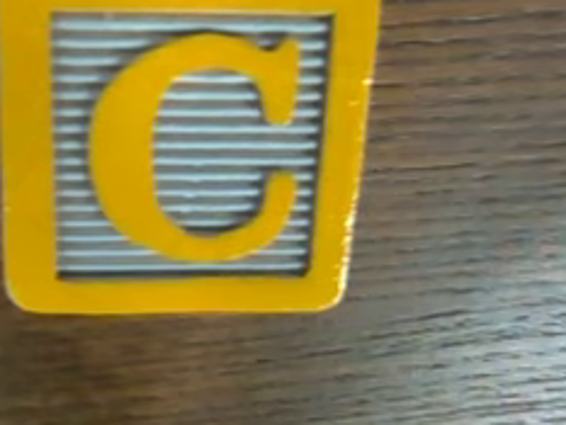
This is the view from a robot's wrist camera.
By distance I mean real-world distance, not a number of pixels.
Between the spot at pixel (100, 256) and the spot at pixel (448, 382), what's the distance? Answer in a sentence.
I get 65 millimetres.

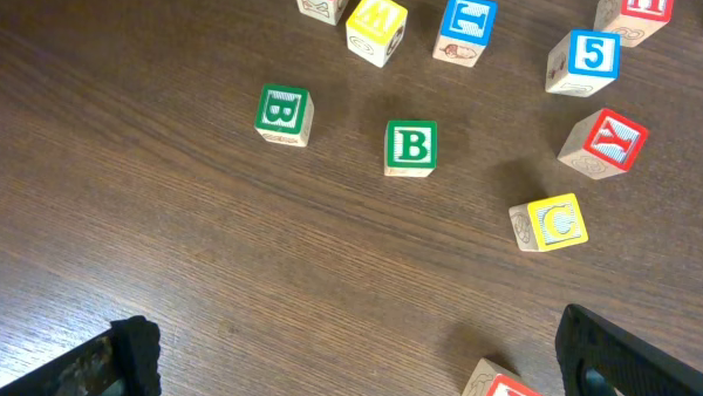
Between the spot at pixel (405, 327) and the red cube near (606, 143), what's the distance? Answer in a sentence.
I get 168 millimetres.

